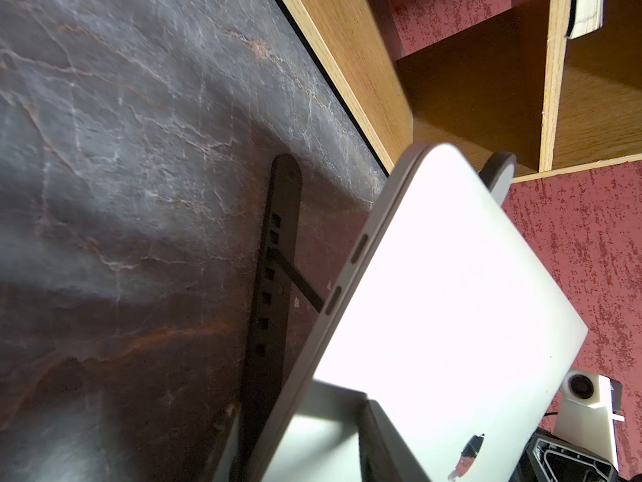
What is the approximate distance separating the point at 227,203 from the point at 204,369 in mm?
81

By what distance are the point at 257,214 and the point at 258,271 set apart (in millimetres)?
34

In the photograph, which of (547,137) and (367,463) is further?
(547,137)

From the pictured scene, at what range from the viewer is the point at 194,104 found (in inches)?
5.92

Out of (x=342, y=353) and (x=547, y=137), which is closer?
(x=342, y=353)

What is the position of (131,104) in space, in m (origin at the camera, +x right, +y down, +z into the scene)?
(-0.081, -0.054, 0.122)

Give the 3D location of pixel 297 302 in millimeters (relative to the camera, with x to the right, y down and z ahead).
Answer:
(-17, 40, 207)

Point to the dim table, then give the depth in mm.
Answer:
(62,213), 97 mm

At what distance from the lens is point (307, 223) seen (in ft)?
0.758

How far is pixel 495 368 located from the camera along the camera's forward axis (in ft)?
0.478

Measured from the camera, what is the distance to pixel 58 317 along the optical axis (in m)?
0.093

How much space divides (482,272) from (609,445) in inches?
12.40

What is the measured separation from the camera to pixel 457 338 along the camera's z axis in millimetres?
118

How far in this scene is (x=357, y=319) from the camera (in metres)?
0.083

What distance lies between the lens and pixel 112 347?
10.6 cm

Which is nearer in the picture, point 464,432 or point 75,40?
point 75,40

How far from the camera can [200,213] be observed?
146 mm

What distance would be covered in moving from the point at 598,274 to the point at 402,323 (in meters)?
0.840
